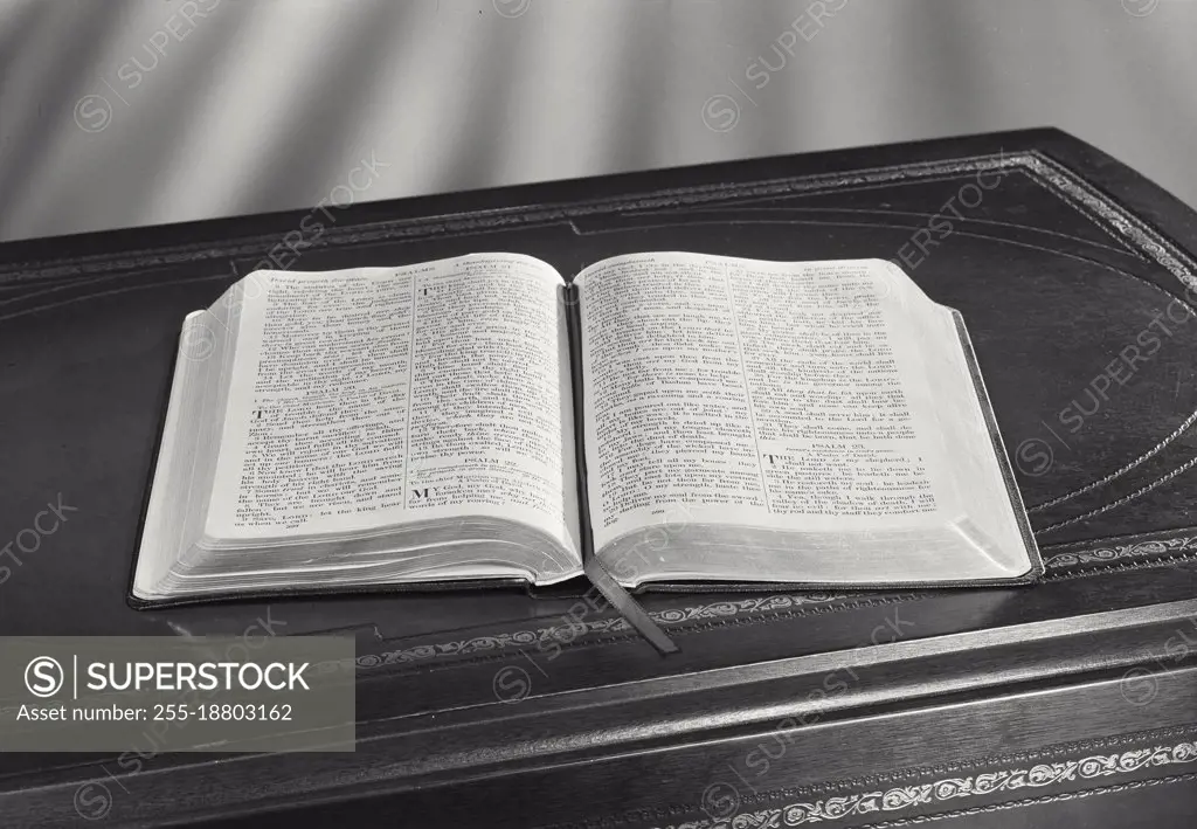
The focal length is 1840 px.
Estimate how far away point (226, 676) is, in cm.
68.4
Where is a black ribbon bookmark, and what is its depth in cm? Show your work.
Location: (629, 607)
Edge pixels: (586, 561), (670, 653)
Apparent span = sqrt((670 - 586)^2 + (653 - 561)^2) = 125 px
Actual span: about 4.8 cm
Depth = focal length * actual span / apparent span = 1840 * 4.8 / 125 = 70.7 cm
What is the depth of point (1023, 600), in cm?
70.4
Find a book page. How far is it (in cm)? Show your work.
Location: (756, 396)
Edge pixels: (585, 364), (936, 429)
Apparent span = sqrt((936 - 585)^2 + (429 - 364)^2) = 357 px
Actual span: about 14.5 cm
Depth = focal length * actual span / apparent span = 1840 * 14.5 / 357 = 74.7 cm
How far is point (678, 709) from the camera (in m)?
0.68
